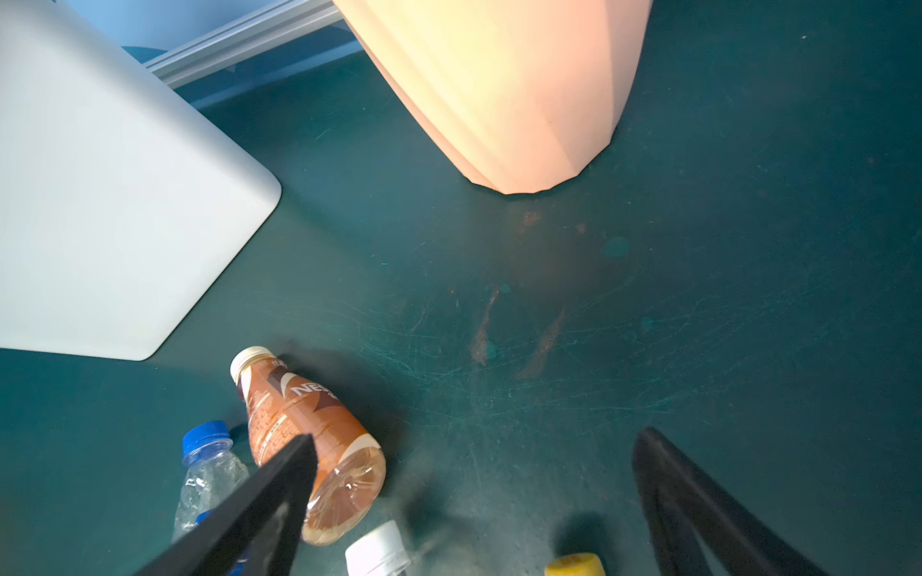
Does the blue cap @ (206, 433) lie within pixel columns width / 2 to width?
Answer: No.
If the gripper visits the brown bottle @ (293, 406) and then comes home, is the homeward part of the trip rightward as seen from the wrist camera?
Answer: Yes.
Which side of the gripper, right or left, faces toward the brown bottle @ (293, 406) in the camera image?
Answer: Left.
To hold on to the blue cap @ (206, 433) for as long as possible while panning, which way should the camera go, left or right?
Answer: Left.
